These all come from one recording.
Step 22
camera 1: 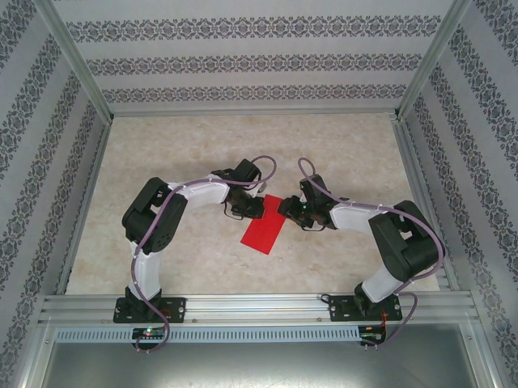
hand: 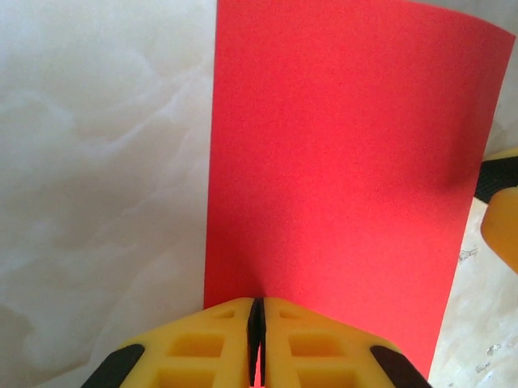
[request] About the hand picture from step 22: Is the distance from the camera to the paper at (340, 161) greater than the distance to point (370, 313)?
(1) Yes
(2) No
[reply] (2) No
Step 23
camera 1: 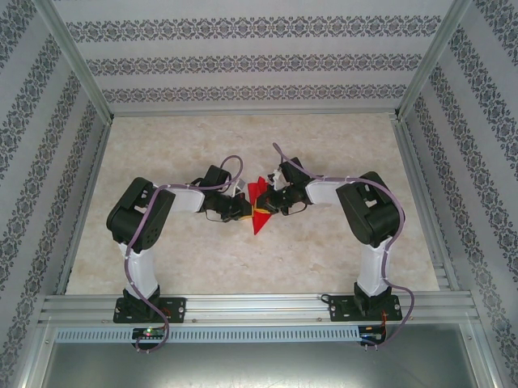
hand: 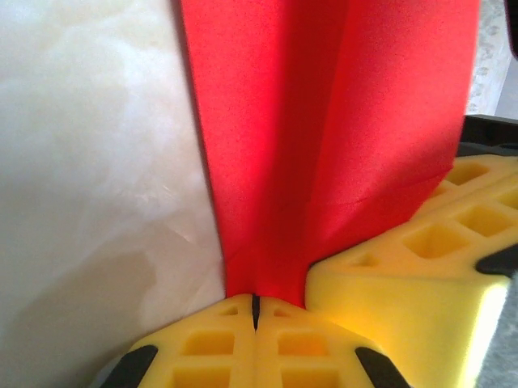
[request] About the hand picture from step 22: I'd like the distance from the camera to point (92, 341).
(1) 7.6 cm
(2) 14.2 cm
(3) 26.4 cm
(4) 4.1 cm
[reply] (1) 7.6 cm
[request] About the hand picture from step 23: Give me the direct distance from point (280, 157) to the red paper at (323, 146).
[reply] 1.0 cm.
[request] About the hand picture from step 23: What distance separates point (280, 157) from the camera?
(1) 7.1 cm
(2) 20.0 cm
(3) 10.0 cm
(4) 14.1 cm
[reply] (1) 7.1 cm
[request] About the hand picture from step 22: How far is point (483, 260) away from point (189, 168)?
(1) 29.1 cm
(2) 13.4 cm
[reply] (2) 13.4 cm
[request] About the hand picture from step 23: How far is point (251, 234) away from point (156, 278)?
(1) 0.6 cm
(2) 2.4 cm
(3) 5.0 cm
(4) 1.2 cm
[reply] (2) 2.4 cm
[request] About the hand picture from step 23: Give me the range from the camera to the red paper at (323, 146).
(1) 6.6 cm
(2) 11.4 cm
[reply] (1) 6.6 cm
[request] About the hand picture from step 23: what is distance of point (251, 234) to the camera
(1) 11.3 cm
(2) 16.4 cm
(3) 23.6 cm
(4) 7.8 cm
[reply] (4) 7.8 cm
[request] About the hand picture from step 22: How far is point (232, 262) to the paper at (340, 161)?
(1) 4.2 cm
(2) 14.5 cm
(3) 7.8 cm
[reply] (1) 4.2 cm
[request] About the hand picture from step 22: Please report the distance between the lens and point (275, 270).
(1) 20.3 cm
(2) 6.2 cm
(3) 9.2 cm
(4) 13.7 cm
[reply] (3) 9.2 cm
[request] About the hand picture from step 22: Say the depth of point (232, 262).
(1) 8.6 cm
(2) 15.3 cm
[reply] (1) 8.6 cm
